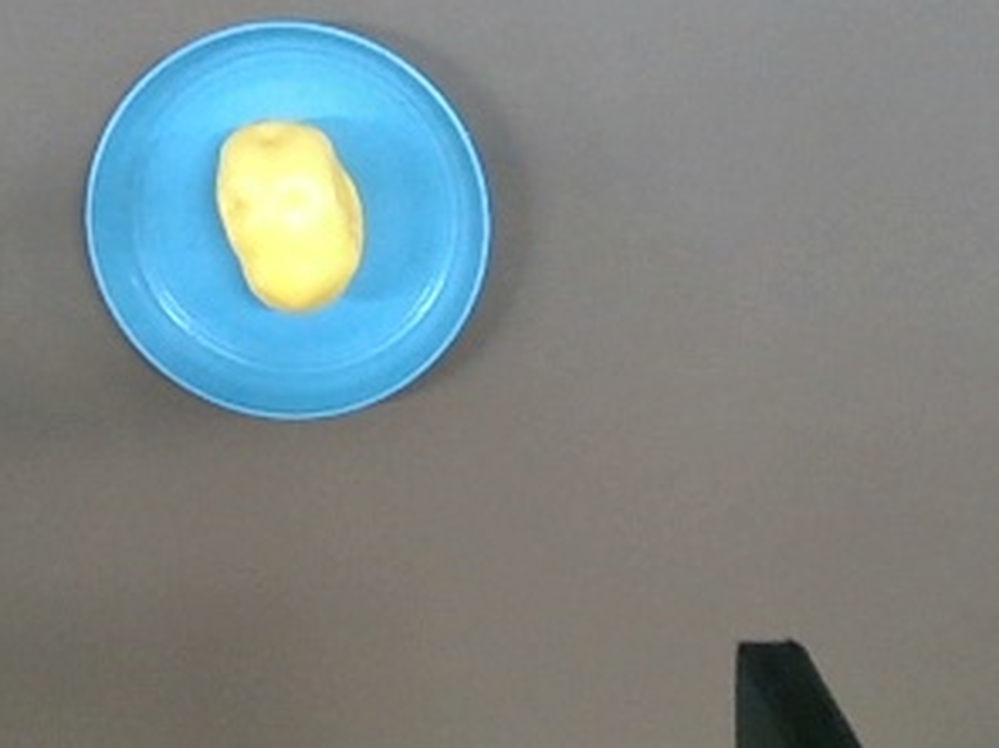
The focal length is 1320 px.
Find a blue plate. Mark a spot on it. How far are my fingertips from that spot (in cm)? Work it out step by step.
Where the fingertips would meet: at (351, 668), depth ≈ 16.4 cm
Blue plate: at (177, 296), depth ≈ 65.2 cm
Ahead = object depth - fingertip depth = 65.2 - 16.4 = 48.8 cm
Right of the fingertips ≈ -11.9 cm
Down from the fingertips ≈ -0.8 cm
Distance = √(ahead² + right² + down²) = √(48.8² + (-11.9)² + (-0.8)²) = 50.2 cm
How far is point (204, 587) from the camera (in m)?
0.69
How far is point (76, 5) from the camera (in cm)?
64.1
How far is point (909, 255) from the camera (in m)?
0.64
